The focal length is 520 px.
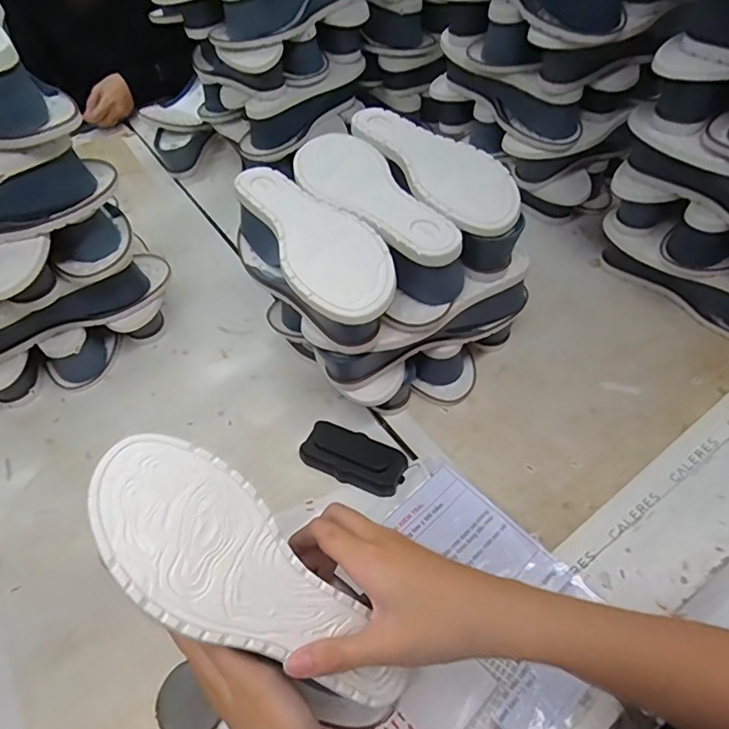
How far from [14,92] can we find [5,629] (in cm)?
46.4

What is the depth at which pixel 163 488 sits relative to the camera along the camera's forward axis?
0.318 meters

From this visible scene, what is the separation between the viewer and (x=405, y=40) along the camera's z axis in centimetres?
82.5

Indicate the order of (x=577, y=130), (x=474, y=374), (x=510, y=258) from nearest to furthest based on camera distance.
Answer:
(x=510, y=258)
(x=474, y=374)
(x=577, y=130)

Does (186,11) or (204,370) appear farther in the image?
(186,11)

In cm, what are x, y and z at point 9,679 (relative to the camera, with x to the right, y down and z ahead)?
(-30.1, 26.8, 43.8)

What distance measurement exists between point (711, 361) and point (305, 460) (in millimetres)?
479

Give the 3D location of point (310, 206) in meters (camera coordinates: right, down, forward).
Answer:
(-0.051, -0.150, 0.493)

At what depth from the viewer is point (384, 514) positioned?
508 mm

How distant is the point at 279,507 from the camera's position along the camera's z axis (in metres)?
0.522

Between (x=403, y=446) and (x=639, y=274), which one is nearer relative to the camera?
(x=403, y=446)

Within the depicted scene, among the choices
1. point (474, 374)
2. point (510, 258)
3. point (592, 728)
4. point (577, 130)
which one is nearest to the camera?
point (592, 728)

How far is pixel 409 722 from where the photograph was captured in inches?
15.43

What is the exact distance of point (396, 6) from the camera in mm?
787

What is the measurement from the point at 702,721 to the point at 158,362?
61.6 cm

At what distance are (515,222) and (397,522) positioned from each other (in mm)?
303

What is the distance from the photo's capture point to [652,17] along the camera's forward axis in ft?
1.879

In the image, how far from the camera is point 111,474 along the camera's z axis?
317mm

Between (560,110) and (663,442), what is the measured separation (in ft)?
1.359

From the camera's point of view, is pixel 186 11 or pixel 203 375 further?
pixel 186 11

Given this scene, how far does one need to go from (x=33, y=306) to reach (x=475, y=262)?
450mm

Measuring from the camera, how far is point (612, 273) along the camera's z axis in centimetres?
69.4

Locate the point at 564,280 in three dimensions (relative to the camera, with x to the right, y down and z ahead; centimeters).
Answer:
(26.9, -11.4, 69.5)
